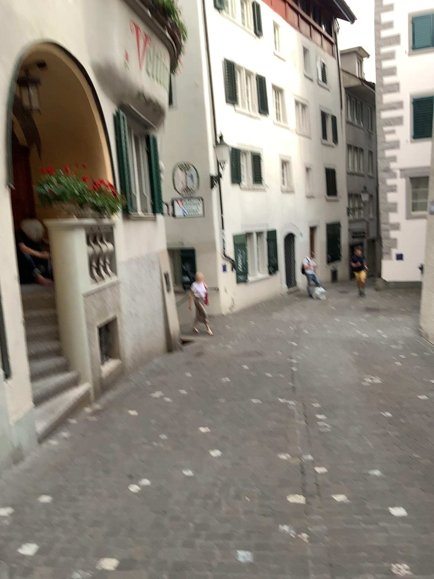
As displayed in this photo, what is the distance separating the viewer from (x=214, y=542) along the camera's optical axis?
2.81m

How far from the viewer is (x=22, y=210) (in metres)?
4.93

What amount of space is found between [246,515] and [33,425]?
239 cm

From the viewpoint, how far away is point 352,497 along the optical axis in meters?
3.31

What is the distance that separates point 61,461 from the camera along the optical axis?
408 cm

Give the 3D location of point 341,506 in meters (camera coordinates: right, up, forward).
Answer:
(0.82, -1.45, 3.20)

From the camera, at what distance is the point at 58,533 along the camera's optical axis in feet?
9.57

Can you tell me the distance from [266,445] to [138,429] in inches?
52.8

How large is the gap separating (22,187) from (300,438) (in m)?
3.64

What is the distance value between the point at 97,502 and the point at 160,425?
5.52 ft

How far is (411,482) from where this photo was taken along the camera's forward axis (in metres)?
3.49

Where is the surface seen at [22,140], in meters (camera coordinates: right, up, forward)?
(-1.93, 1.46, 4.77)

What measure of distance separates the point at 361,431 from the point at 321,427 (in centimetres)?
39

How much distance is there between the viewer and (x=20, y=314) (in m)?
4.40

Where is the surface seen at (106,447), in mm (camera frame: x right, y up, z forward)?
(-1014, -1452, 4391)

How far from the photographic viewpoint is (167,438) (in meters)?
4.60

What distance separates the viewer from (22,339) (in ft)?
14.2
